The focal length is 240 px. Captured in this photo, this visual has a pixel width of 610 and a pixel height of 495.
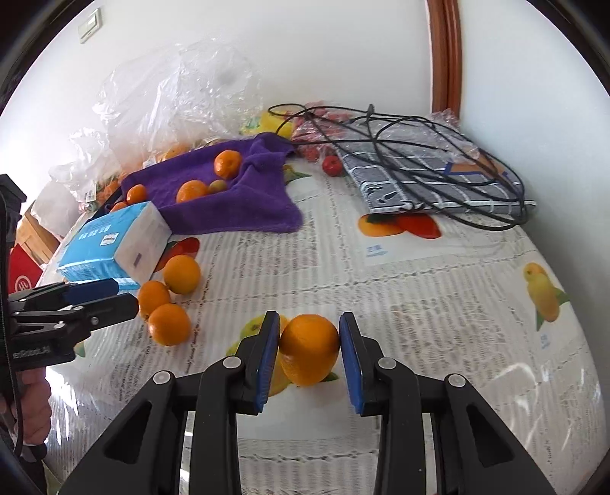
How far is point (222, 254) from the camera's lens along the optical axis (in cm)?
21.5

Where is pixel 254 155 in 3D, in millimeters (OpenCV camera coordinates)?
(-68, -127, 262)

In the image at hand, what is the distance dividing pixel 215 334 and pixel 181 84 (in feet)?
1.281

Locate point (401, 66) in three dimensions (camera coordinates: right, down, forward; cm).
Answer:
(20.0, -42.1, 35.6)

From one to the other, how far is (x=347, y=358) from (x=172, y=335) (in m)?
0.125

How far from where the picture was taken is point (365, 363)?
7.8 centimetres

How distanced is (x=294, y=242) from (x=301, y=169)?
0.143m

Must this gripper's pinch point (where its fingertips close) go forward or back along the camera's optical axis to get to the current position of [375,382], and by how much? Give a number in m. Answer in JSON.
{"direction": "back", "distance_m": 0.058}

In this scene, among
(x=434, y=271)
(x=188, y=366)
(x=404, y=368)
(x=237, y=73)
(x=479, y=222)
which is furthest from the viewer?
(x=237, y=73)

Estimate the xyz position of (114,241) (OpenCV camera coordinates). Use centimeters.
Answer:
(-18.5, -1.7, 16.6)

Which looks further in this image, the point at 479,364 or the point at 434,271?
the point at 434,271

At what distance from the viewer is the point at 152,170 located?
37.9cm

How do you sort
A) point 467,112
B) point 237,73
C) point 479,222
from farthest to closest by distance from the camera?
point 467,112 → point 237,73 → point 479,222

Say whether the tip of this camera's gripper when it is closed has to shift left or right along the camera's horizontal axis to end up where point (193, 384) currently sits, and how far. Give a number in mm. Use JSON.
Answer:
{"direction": "left", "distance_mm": 43}

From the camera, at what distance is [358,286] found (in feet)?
0.558

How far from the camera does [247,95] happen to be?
313 millimetres

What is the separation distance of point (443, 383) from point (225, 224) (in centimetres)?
23.2

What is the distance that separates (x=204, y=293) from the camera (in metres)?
0.186

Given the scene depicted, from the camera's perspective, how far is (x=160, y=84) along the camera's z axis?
260 mm

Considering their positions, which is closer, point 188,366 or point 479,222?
point 188,366

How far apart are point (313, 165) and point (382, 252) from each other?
0.596 ft

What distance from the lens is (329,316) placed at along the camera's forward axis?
0.158 metres

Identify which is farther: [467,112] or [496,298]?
[467,112]

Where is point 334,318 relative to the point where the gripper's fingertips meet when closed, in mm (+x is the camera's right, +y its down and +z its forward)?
(16, 4, 27)

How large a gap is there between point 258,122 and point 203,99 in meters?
0.114

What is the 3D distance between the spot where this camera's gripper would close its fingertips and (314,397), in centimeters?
4.4
